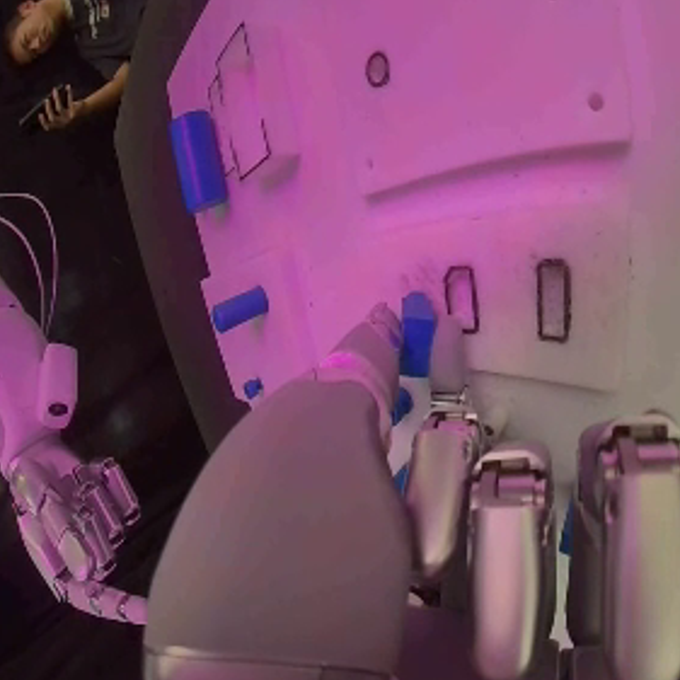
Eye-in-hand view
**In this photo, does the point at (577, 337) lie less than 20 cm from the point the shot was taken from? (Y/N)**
Y

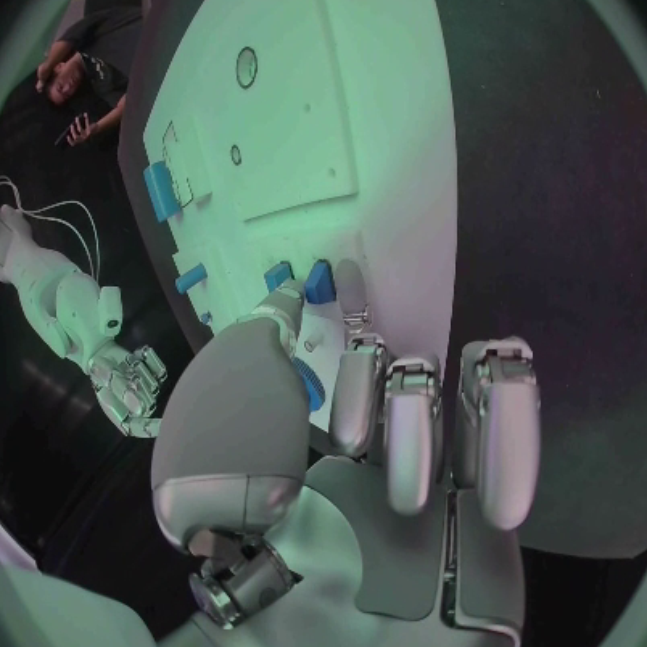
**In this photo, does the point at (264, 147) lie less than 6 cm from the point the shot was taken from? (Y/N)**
N

